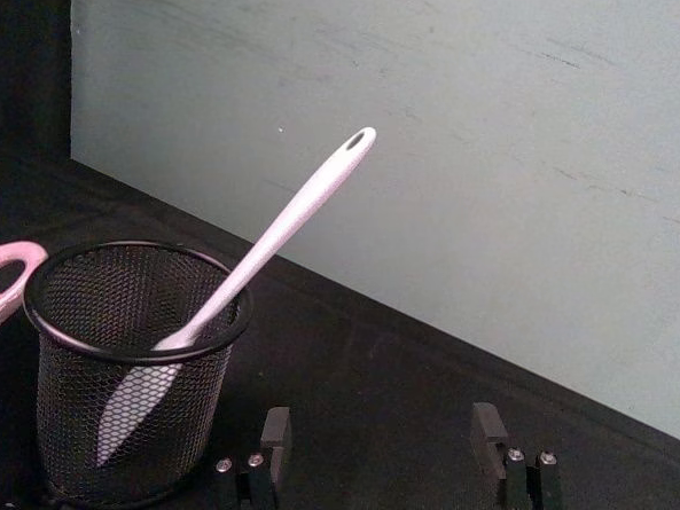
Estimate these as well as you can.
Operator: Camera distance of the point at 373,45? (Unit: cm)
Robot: 65.0 centimeters
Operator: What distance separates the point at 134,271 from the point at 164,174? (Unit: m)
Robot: 0.675 meters
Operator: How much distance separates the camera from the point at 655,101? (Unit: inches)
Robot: 22.3 inches
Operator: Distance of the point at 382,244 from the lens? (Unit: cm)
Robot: 75.8 centimeters
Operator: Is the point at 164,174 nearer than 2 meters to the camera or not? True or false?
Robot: true
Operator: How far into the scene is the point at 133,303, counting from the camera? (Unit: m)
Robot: 0.240 meters
